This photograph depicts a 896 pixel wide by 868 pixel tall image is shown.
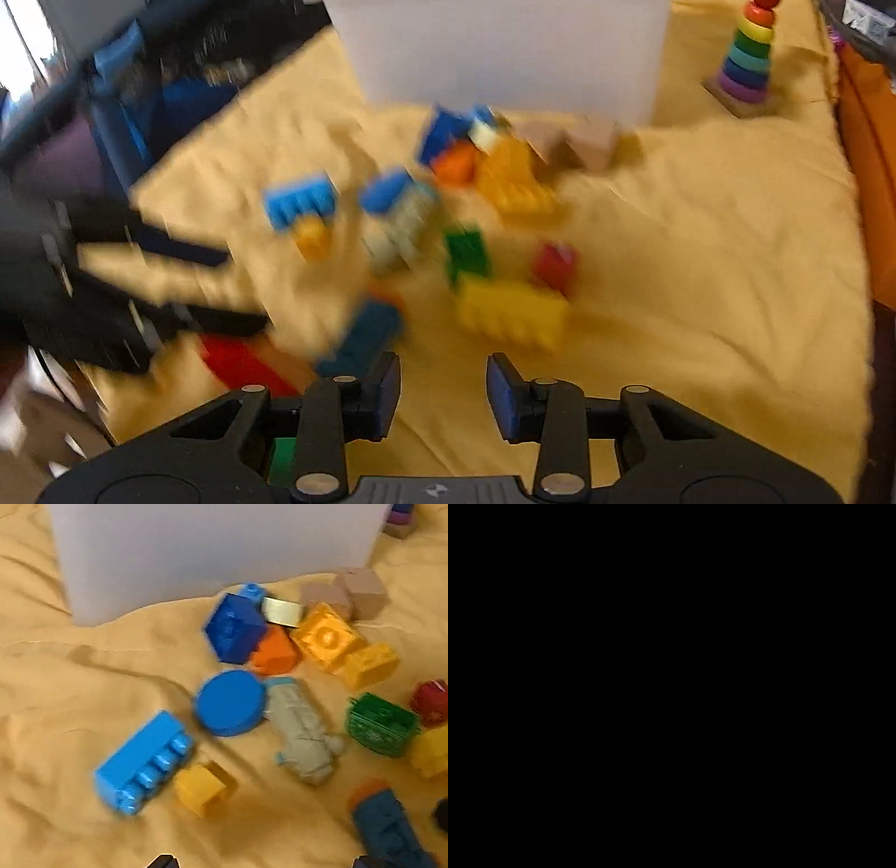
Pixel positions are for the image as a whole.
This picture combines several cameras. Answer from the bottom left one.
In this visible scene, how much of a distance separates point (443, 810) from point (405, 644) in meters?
0.144

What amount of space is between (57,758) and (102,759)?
0.92 inches

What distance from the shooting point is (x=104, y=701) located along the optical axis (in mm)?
229

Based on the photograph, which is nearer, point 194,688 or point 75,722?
point 75,722

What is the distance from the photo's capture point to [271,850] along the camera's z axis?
7.34 inches

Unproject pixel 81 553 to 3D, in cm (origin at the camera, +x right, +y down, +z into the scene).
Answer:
(-8.0, -7.7, 23.9)

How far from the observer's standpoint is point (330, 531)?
296mm

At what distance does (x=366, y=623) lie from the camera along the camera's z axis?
0.301 meters

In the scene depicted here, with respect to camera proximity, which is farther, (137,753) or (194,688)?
(194,688)

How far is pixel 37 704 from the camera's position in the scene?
0.233 meters

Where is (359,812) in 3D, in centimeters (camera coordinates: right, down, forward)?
(6.1, 5.7, 19.1)

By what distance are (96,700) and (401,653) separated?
191 mm

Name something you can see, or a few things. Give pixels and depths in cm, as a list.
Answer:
- green brick [380, 724]: 22.4 cm
- dark teal train [392, 829]: 18.3 cm
- grey-green toy train [305, 732]: 21.9 cm
- blue disc [229, 702]: 23.5 cm
- long blue brick [144, 763]: 19.4 cm

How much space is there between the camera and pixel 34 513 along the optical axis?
1.248 feet

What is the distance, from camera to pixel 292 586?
12.19 inches

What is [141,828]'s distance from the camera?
0.191 meters

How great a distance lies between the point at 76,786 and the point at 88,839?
0.029 m

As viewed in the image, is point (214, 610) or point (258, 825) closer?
point (258, 825)
